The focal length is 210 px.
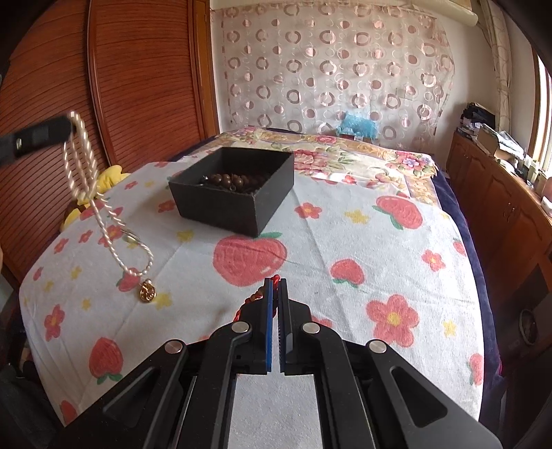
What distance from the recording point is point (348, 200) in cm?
29.4

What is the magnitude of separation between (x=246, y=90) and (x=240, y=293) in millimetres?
2270

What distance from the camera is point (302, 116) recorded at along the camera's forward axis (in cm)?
186.3

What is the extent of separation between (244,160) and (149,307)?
0.824 ft

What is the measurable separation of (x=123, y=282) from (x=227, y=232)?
5.64 inches

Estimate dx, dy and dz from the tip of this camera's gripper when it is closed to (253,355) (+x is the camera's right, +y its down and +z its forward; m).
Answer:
(-0.009, 0.008, -0.061)

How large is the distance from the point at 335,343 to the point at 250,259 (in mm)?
159

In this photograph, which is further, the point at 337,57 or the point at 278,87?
the point at 278,87

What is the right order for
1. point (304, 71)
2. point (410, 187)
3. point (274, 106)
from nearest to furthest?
point (410, 187)
point (304, 71)
point (274, 106)

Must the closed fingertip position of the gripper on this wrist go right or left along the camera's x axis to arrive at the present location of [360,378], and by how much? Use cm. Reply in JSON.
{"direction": "right", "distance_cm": 3.0}

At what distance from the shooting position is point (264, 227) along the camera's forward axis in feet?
0.840

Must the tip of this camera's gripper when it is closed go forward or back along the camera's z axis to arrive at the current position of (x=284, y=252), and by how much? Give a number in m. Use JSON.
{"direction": "forward", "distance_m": 0.096}

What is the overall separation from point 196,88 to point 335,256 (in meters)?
1.401

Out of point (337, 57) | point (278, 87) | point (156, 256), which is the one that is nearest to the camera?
point (156, 256)

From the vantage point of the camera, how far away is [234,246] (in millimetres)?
235

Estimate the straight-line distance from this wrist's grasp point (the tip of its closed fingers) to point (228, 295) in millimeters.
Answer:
77

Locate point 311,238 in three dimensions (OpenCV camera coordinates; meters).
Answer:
(0.041, 0.006, 0.239)

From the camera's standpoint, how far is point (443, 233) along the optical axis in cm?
23.3

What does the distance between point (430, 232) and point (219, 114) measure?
245.1 cm

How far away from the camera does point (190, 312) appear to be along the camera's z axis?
0.570ft

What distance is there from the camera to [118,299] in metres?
0.179

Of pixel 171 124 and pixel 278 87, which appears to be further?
pixel 278 87

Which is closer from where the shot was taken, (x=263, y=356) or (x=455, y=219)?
(x=263, y=356)

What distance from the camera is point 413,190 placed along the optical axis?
0.845 m

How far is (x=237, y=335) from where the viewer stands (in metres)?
0.074

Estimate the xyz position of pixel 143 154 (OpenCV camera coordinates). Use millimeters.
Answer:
(-683, -404, 896)

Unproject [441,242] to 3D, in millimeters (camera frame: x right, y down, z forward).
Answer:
(225, 13, 222)
